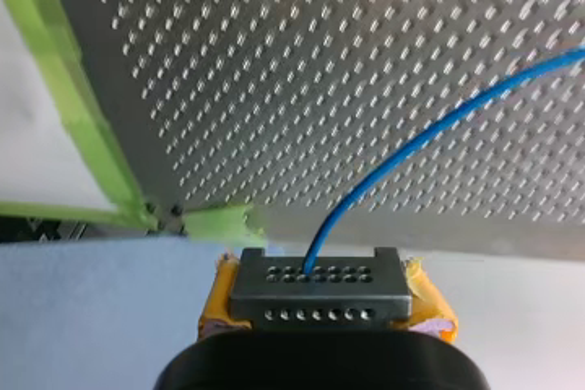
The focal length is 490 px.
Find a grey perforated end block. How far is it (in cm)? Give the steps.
Pixel: (319, 285)
Edge pixels: (231, 288), (408, 288)
Size in pixels = 408 - 231 = 177 px
Actual size ≈ 4.0 cm
Depth = focal length * actual size / size in pixels = 490 * 4.0 / 177 = 11.1 cm
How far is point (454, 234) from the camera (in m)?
0.463
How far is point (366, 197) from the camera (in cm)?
44.2
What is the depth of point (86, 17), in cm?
34.3
